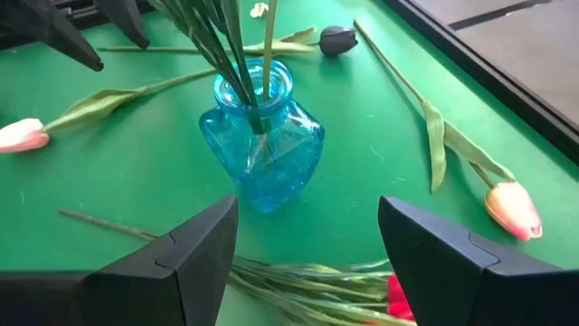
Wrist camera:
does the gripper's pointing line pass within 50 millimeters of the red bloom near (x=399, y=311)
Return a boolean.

false

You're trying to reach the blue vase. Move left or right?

left

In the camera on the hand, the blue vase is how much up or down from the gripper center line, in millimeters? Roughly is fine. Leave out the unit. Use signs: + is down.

-4

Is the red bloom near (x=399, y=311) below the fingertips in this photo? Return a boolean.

true

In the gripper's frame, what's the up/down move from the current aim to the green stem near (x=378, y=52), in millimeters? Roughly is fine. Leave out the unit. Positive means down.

-53

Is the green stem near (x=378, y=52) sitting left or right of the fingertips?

right

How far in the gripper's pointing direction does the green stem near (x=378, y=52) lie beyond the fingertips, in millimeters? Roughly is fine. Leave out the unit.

308

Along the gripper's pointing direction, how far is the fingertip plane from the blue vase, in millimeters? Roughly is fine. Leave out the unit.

82

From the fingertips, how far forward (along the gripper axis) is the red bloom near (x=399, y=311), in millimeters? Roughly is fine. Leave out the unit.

42

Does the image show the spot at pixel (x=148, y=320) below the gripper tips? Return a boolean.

true

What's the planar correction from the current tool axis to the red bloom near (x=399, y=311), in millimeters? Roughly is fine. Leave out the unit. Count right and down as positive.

[59, 95]

